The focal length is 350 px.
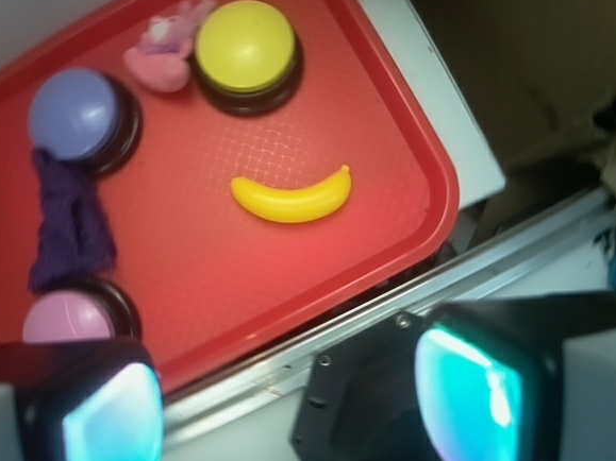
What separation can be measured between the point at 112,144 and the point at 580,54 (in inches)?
13.95

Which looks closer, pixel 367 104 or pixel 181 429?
pixel 181 429

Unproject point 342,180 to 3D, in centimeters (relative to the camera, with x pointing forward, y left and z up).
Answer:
(26.2, -2.5, 3.7)

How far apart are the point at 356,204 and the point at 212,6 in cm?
19.3

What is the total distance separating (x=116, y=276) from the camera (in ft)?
0.867

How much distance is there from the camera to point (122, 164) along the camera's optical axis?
268 mm

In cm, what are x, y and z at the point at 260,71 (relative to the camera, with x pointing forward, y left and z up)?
(24.4, 3.3, 11.2)

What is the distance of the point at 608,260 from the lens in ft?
0.877

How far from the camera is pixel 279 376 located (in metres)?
0.242

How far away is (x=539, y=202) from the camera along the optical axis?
319 millimetres

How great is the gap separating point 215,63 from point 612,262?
1.114ft

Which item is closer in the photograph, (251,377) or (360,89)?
(251,377)

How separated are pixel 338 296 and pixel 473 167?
14.9 cm

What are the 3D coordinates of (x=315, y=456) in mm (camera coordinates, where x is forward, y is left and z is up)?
(222, -5, -147)

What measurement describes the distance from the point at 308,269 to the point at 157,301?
119 mm

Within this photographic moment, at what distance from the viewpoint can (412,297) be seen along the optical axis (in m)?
0.244

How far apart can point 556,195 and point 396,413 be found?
0.257m

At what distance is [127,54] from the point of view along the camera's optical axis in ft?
0.814

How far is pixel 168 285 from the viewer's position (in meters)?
0.265

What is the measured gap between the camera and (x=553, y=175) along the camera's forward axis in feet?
1.021

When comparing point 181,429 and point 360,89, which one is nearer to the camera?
point 181,429
